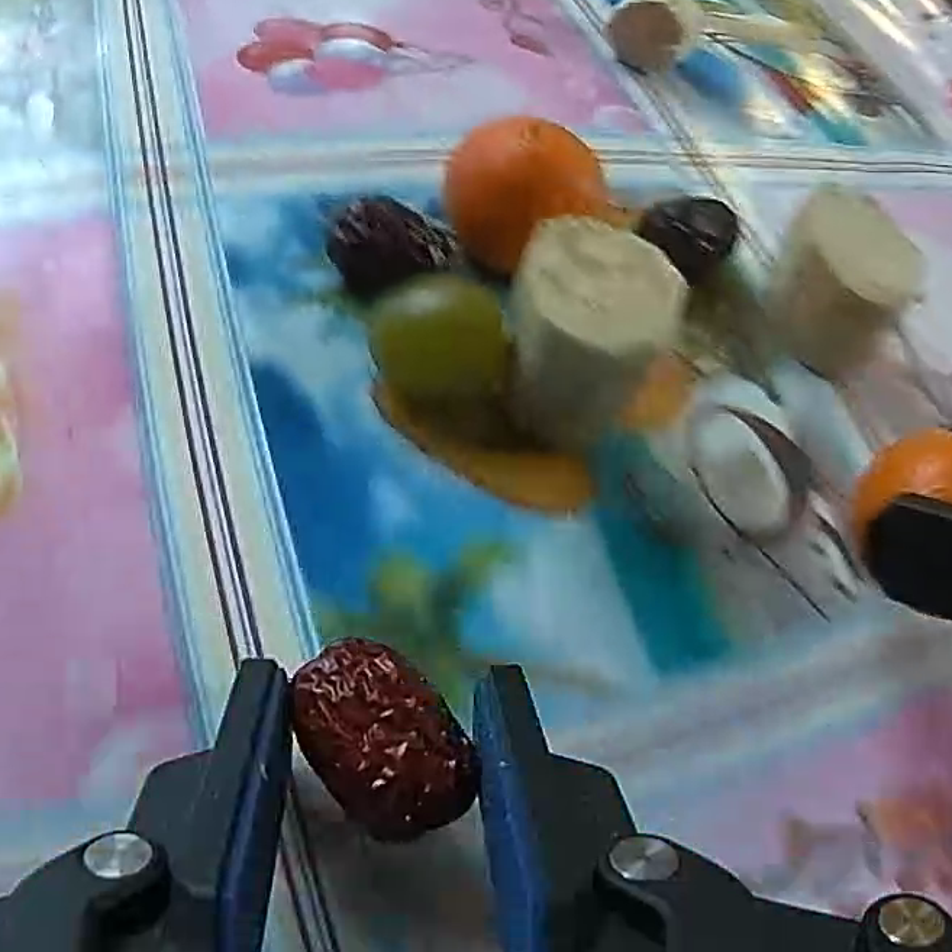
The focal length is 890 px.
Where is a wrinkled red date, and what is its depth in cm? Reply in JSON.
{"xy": [378, 735], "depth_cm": 11.1}
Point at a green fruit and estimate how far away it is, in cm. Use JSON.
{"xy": [435, 336], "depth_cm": 16.1}
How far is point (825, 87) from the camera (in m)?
0.278
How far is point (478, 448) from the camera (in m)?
0.168
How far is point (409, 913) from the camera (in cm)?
12.1
